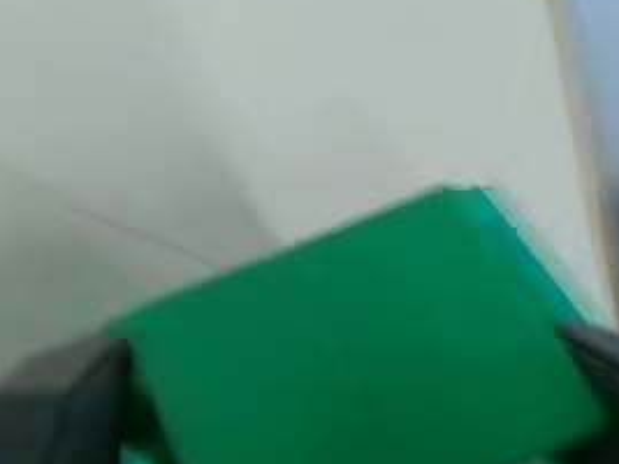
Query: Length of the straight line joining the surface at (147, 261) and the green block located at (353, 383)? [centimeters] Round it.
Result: Around 22 cm.
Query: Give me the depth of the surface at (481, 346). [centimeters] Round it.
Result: Around 9 cm.
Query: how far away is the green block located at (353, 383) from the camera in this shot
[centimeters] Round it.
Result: Around 9 cm.
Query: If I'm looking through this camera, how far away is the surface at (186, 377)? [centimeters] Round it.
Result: Around 9 cm.
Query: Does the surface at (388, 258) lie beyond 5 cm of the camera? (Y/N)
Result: Y.
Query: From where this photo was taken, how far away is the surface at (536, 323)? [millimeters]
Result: Around 92 mm.
